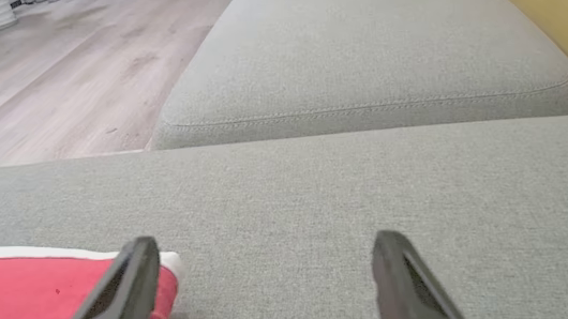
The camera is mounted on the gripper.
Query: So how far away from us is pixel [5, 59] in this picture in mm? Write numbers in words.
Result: Two thousand five hundred ninety-five millimetres.
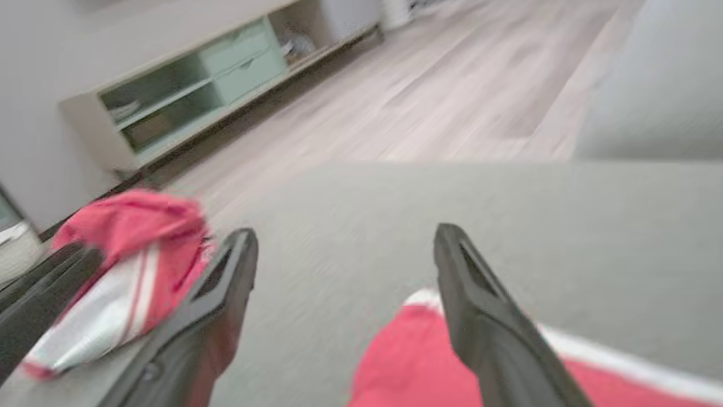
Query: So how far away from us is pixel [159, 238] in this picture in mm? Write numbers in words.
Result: Four hundred thirteen millimetres.
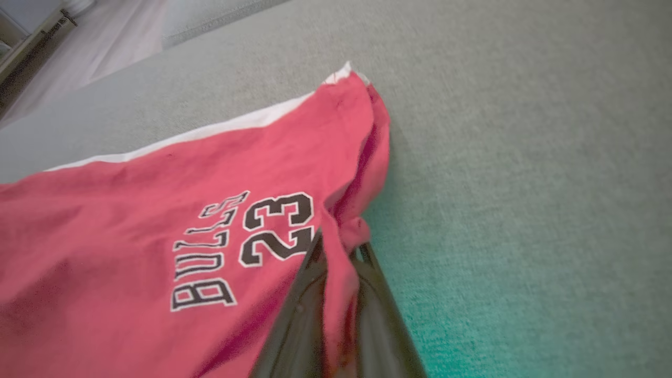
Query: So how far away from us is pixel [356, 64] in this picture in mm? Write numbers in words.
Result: One hundred seventy-seven millimetres.
